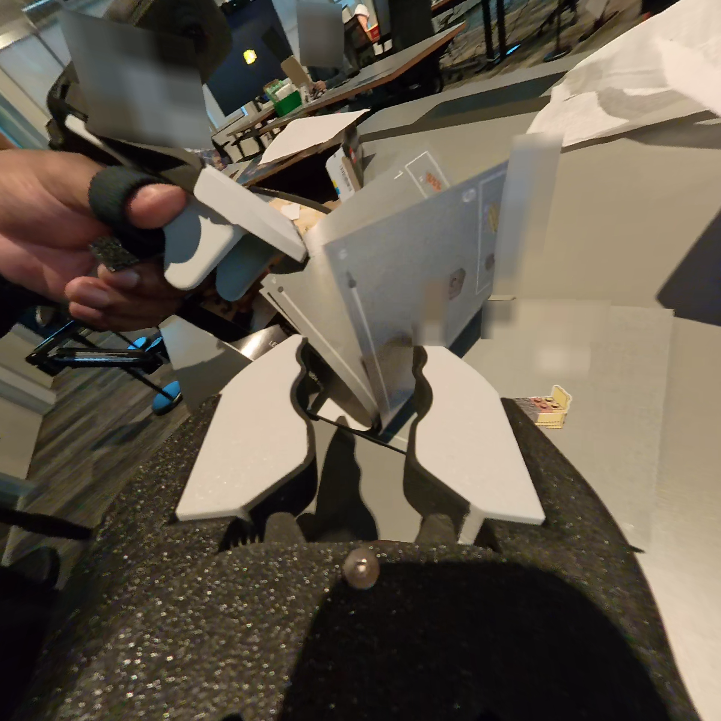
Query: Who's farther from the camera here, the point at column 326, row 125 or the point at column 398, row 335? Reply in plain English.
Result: Of the point at column 326, row 125 and the point at column 398, row 335, the one sitting further away is the point at column 326, row 125.
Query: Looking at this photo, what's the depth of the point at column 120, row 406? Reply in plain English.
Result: In this image, the depth of the point at column 120, row 406 is roughly 2.09 m.
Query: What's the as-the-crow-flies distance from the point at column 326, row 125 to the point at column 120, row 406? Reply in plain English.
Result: In the real scene, the point at column 326, row 125 and the point at column 120, row 406 are separated by 2.38 m, point to point.
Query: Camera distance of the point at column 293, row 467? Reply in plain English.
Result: The depth of the point at column 293, row 467 is 0.07 m.
